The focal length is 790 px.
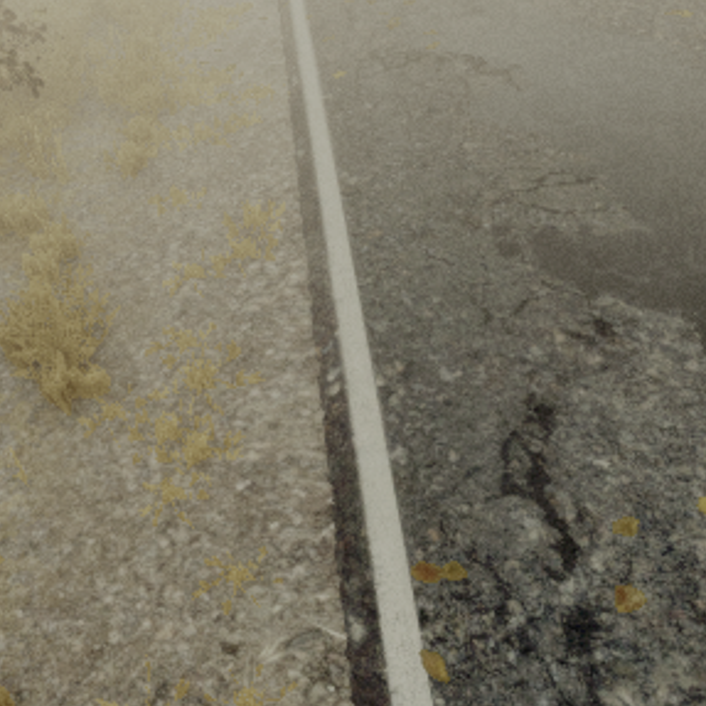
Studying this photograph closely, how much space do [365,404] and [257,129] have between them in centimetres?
440

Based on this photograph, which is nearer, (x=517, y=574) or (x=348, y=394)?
(x=517, y=574)

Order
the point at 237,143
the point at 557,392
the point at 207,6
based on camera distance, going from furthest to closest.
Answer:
the point at 207,6
the point at 237,143
the point at 557,392

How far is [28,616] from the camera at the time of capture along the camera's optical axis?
3848 millimetres

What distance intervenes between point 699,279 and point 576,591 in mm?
2452

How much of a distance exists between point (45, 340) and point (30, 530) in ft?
4.51

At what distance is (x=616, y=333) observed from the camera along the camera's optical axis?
501 centimetres

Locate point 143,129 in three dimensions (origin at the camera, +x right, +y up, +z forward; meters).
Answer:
(-2.24, 2.36, 8.13)

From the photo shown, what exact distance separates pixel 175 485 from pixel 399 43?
629 cm

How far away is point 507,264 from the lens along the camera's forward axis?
564cm

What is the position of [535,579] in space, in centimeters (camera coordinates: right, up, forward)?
(79, -104, 377)

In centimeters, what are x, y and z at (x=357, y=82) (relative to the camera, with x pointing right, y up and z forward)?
(-2, 276, 837)

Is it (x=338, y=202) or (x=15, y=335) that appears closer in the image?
(x=15, y=335)

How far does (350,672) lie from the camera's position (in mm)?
3563

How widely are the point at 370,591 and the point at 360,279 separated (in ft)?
8.35

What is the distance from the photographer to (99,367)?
16.2ft

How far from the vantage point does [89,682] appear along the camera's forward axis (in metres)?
3.57

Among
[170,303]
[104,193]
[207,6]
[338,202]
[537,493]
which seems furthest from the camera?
[207,6]

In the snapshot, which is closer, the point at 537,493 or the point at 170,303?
the point at 537,493

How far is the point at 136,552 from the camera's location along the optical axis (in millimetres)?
4153

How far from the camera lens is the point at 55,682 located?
3569 millimetres

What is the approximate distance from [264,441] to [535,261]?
224cm

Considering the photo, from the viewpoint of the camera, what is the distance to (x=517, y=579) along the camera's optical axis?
377cm
